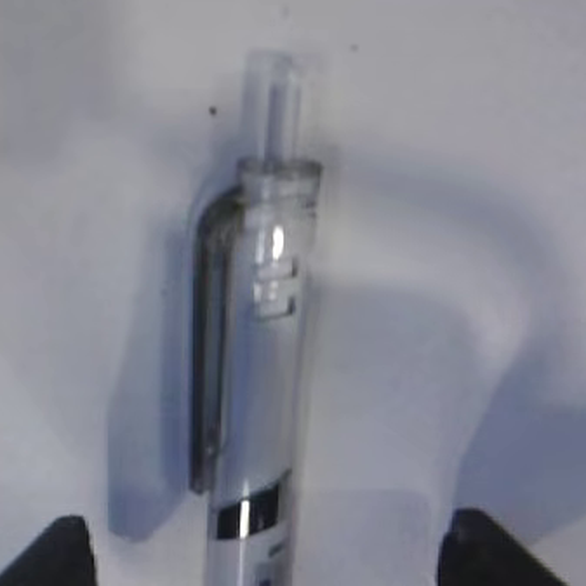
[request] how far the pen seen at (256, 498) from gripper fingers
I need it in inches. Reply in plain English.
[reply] The pen seen at (256, 498) lies roughly 0.3 inches from the fingertips.
